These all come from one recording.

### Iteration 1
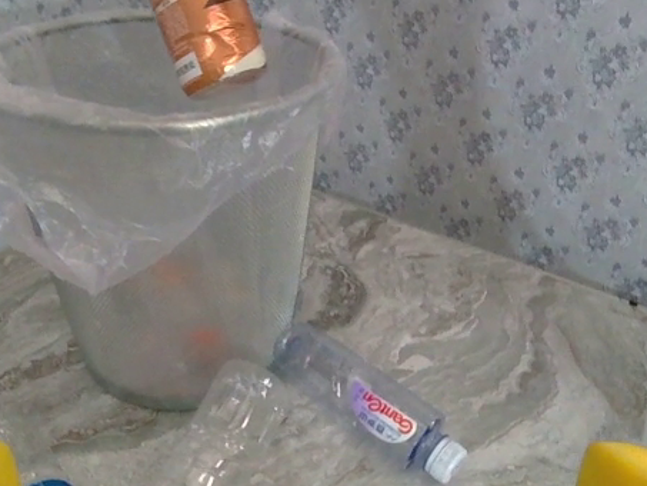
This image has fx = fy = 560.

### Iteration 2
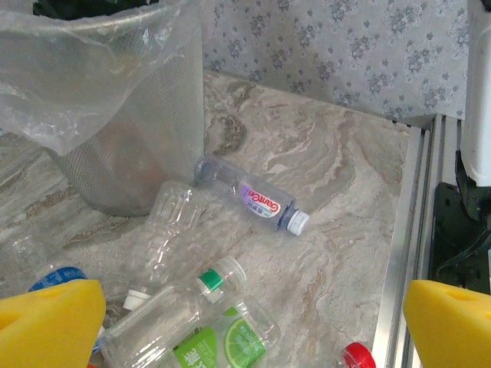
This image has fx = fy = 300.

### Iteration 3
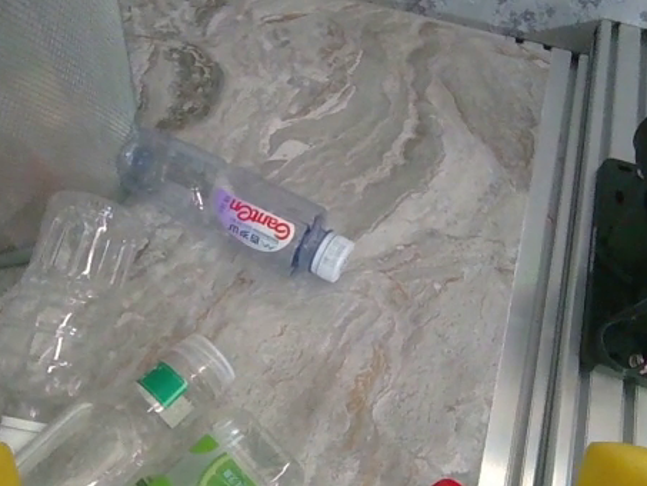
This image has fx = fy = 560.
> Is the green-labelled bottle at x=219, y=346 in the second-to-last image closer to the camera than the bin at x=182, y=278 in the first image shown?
yes
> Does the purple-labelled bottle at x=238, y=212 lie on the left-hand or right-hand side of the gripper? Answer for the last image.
left
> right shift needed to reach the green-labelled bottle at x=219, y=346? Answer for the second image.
no
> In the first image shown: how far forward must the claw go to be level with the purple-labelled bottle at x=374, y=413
approximately 0.28 m
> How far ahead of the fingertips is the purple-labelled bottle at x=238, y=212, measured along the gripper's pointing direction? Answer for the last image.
approximately 0.29 m
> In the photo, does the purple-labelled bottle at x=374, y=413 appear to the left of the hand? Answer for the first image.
no
